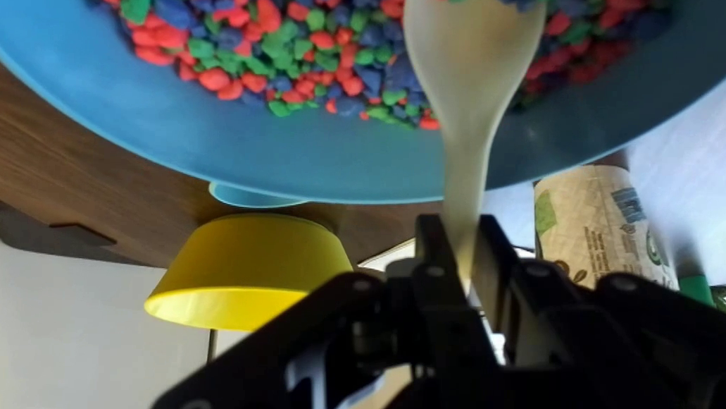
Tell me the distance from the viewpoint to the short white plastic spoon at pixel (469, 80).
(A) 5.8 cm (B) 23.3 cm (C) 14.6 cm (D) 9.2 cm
(C) 14.6 cm
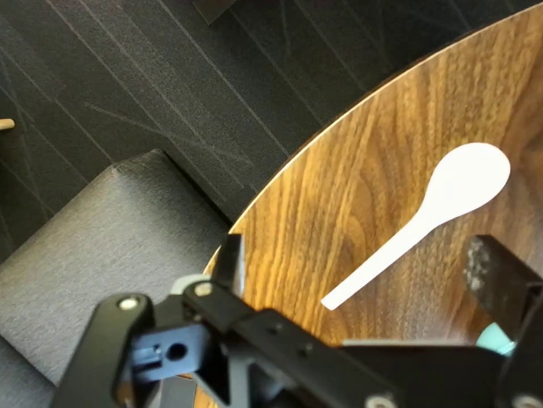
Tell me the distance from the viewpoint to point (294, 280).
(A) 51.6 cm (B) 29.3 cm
(B) 29.3 cm
